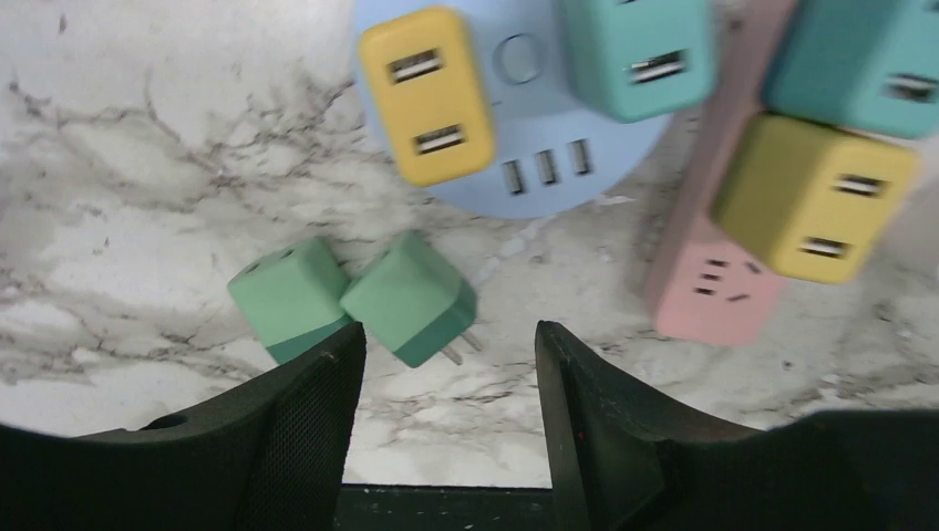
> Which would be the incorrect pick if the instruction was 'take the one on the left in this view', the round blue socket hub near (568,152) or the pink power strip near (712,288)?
The pink power strip
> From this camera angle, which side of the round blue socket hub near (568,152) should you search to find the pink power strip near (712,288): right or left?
Right
